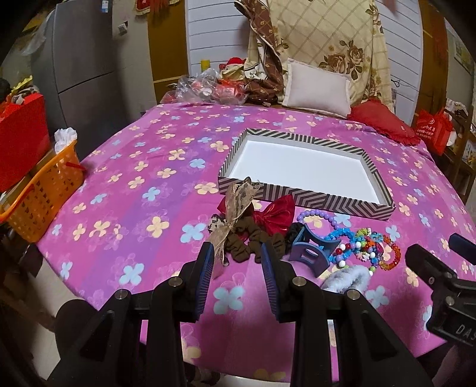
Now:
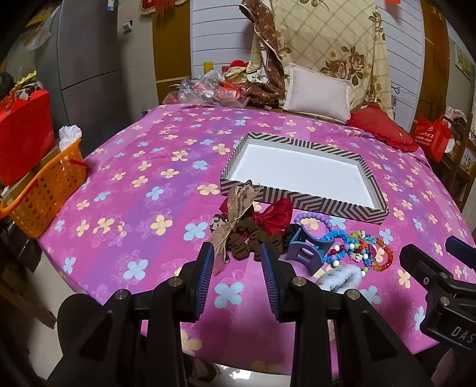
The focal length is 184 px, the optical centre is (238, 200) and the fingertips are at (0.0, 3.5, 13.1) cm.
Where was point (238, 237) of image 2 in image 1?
[237, 239]
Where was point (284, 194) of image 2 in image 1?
[286, 191]
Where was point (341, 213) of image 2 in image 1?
[346, 210]
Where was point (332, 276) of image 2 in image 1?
[339, 278]
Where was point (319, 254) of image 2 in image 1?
[325, 254]
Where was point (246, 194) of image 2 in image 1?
[245, 192]
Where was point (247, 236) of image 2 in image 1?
[247, 236]
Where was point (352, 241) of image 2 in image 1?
[358, 239]
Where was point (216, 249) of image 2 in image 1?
[215, 251]
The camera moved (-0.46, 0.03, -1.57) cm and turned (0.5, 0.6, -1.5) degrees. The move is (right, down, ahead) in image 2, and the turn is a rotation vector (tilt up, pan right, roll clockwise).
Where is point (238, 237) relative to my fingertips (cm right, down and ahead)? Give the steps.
In image 1: (237, 239)
Lens distortion: small
Corrected for the turn = (237, 239) rotated by (-0.5, -0.6, 1.5) degrees = (234, 241)
Disparity in x = 234 - 238 = -4 px, too small to triangulate
Estimated depth ≈ 23.7 cm
Right of the camera = (x - centre x) * depth / focal length = (238 - 238) * 23.7 / 184 = 0.0 cm
Down from the camera = (y - centre y) * depth / focal length = (237 - 200) * 23.7 / 184 = 4.8 cm
Offset = (right, down, depth) - fingertips = (0.0, 4.8, 23.7) - (0.0, 3.5, 13.1) = (0.0, 1.3, 10.6) cm
Would the fingertips close on that exact spot? no
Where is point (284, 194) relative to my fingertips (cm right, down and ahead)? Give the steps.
In image 1: (286, 191)
Lens distortion: small
Corrected for the turn = (286, 191) rotated by (-0.5, -0.6, 1.5) degrees = (284, 194)
Disparity in x = 284 - 284 = 0 px, too small to triangulate
Estimated depth ≈ 29.7 cm
Right of the camera ≈ 7.7 cm
Down from the camera ≈ -1.0 cm
Offset = (right, down, depth) - fingertips = (7.7, -1.0, 29.7) - (0.0, 3.5, 13.1) = (7.7, -4.5, 16.6) cm
Would the fingertips close on that exact spot? no
